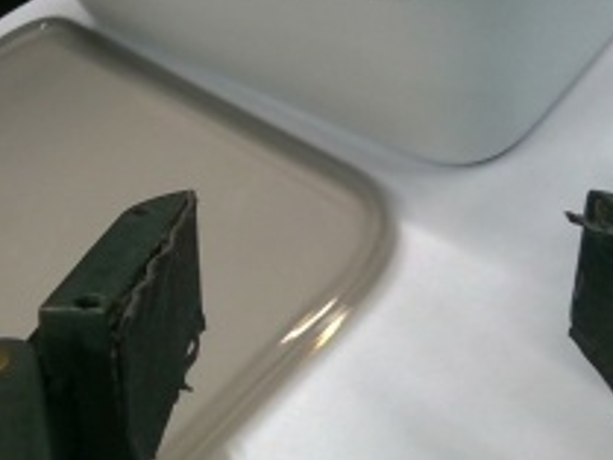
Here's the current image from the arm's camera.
Q1. What is the distance between the camera and the spot at [415, 329]?
A1. roughly 0.190 meters

Q2. How far does the camera sit from the spot at [309, 294]?
A2. roughly 0.208 meters

Q3. Along the viewing direction, how far away is the spot at [561, 338]?
A3. roughly 0.174 meters

Q4. For the spot at [602, 397] and the spot at [596, 326], how much farther from the camera is the first?
A4. roughly 0.065 meters

Q5. What's the camera's distance to the spot at [309, 86]?
A5. roughly 0.243 meters

Q6. Work out how far the spot at [500, 145] is from the camera's viewpoint.
A6. roughly 0.217 meters

Q7. how far apart the spot at [561, 338] and the spot at [415, 329]
A7. roughly 0.041 meters

